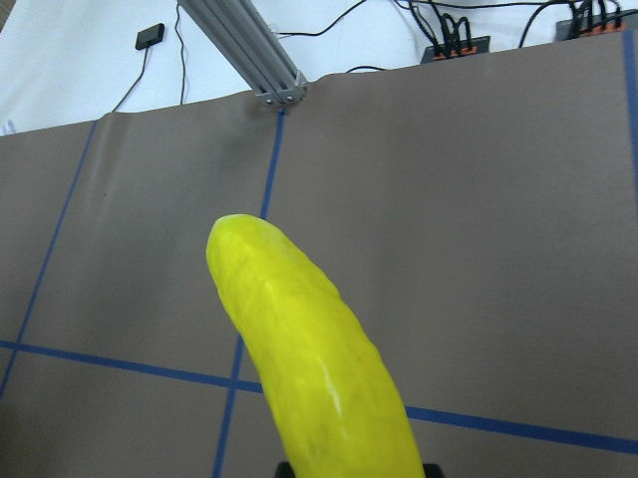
Compare the depth of point (24, 73) and point (397, 105). Which is farther?
Answer: Point (24, 73)
how far behind point (231, 173), depth-wise, is point (65, 81)? Round it. Write numbers in words.
Answer: Fifty-one centimetres
Distance between point (422, 385) and point (267, 329) please
Round it. Write numbers in words.
Answer: Thirty-one centimetres
Next, the distance between point (397, 105) and point (420, 300). Round it. Write numbers in words.
Answer: Twenty-four centimetres
How far away from the viewer does point (422, 385) sit? Round it. Write numbers in words.
Answer: Forty-three centimetres
What's the distance between point (65, 81) and point (24, 73)? Round it. Write numbers in words.
Answer: Twenty-one centimetres
Tell me: point (420, 300) or point (267, 329), which is nearer the camera?
Answer: Point (267, 329)
